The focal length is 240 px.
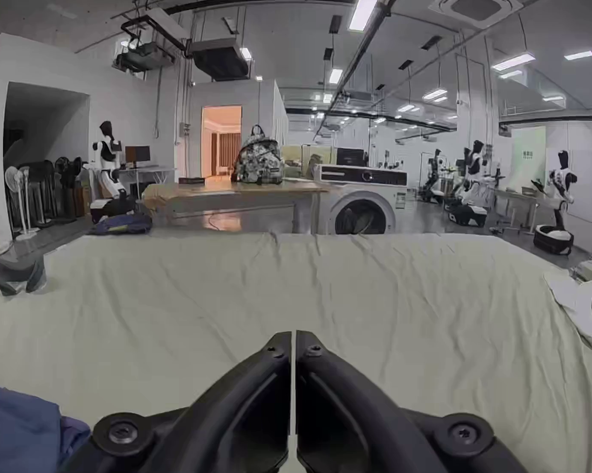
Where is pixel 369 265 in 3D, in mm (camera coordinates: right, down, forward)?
(219, 87, 708)

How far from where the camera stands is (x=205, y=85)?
18.014 ft

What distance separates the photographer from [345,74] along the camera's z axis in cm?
623.6

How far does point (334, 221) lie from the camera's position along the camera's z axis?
1563 millimetres

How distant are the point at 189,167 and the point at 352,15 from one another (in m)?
5.361

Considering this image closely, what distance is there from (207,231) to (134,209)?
10.671 ft

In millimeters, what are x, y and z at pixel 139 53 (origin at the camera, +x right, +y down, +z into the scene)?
(-3385, -3963, 3525)

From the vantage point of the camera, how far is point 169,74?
470.4 centimetres

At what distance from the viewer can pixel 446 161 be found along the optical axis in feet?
19.340

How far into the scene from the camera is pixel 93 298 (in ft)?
1.336

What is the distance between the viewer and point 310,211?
1.543 m

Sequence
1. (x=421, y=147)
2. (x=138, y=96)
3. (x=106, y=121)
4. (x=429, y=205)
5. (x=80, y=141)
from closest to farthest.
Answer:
(x=106, y=121)
(x=80, y=141)
(x=138, y=96)
(x=429, y=205)
(x=421, y=147)

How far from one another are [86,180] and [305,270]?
5.052 metres

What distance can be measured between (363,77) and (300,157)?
3.787 metres

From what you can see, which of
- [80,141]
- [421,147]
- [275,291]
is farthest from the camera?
[421,147]

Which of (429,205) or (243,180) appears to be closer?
(243,180)

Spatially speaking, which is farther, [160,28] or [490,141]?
[490,141]

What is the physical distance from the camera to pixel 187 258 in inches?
26.82

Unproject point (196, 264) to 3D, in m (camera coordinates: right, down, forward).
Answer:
(-0.279, 0.081, 0.649)

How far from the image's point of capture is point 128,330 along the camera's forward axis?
0.354 metres

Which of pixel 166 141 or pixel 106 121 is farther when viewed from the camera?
pixel 166 141

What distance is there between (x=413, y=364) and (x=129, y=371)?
17.42 inches

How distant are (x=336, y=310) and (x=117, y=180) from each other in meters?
3.906
